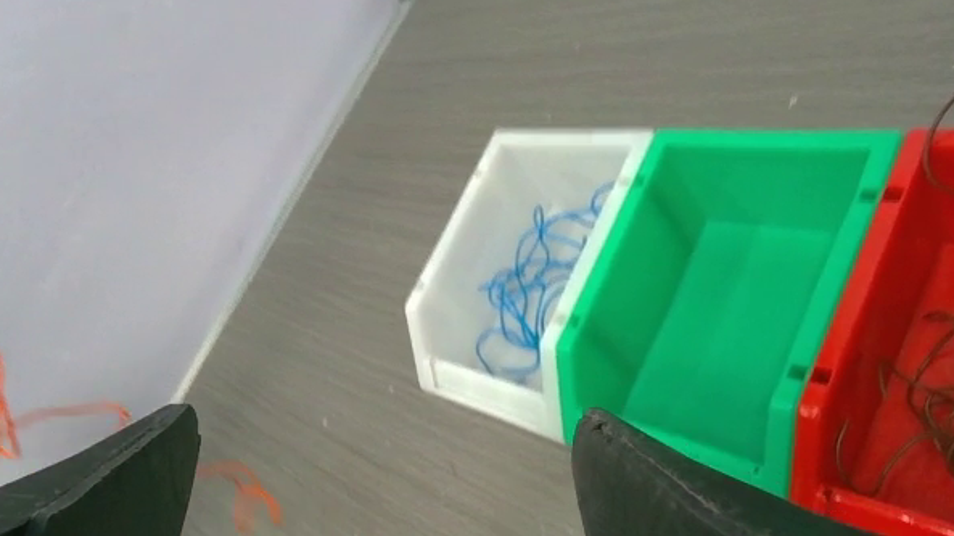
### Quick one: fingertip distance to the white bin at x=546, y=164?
14.2 inches

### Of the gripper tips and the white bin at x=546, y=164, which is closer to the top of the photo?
the white bin at x=546, y=164

